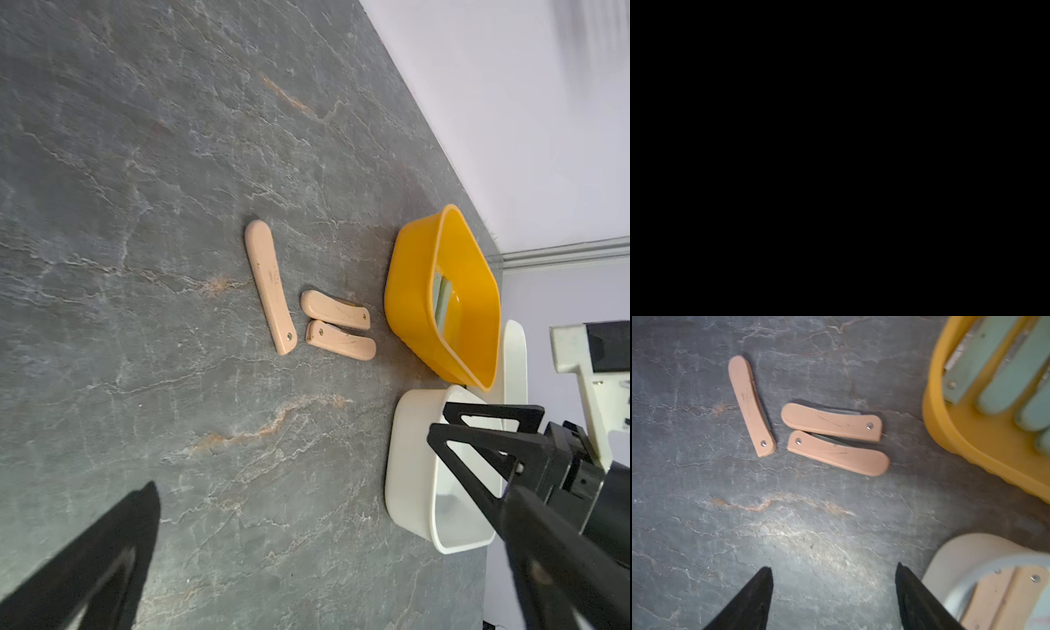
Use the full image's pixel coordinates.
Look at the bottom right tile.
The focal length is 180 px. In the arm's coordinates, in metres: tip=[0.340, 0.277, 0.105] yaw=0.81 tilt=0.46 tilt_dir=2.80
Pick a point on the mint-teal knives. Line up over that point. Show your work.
Mint-teal knives: at (1027, 373)
Where the gripper would land: (849, 525)
Gap right in the picture ≈ 0.134 m
Gap up in the picture ≈ 0.122 m
Picture right, in the arm's axes = (cos(yaw), sin(yaw)) = (cos(0.81), sin(0.81)) = (0.689, 0.724)
Picture up, in the arm's axes = (-sin(yaw), cos(yaw)) = (-0.724, 0.689)
Move = gap right × picture right + gap up × picture up = 0.134 × (0.689, 0.724) + 0.122 × (-0.724, 0.689) = (0.004, 0.181) m
Goal = tip + move = (0.340, 0.277) + (0.004, 0.181) = (0.344, 0.458) m
Length of the move = √(0.004² + 0.181²) = 0.181 m
Already lined up (within 0.02 m)? 0.181 ≥ 0.02, so no
